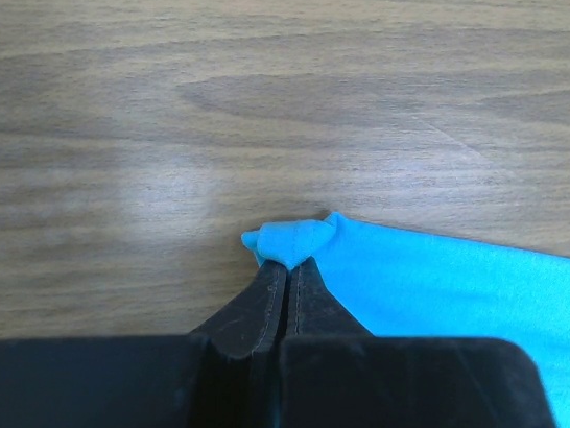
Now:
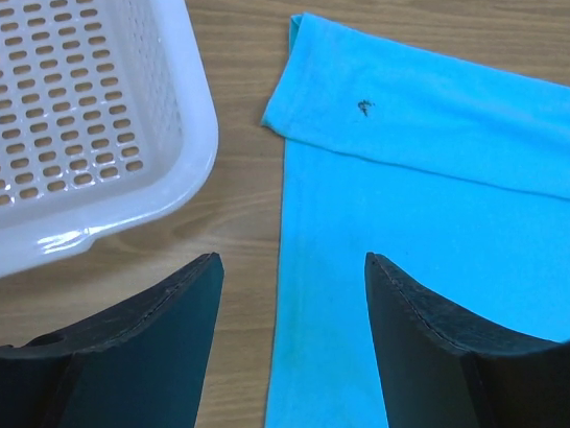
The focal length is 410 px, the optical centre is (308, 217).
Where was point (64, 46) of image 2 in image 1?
out of view
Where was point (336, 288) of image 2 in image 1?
out of view
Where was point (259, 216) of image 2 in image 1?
out of view
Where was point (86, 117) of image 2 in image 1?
out of view
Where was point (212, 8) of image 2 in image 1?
[83, 133]
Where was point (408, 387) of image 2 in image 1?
on the gripper
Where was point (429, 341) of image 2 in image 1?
on the gripper
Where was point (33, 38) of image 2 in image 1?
out of view
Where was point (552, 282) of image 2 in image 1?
out of view
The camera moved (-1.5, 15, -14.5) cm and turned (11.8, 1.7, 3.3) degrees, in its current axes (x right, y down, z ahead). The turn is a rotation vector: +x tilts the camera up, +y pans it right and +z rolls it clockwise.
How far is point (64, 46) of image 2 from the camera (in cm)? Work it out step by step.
Same point in image 1: out of view, so can't triangulate
Estimated depth ≈ 26.3 cm
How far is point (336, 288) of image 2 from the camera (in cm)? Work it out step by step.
Same point in image 1: out of view, so can't triangulate
Estimated depth ≈ 27.9 cm
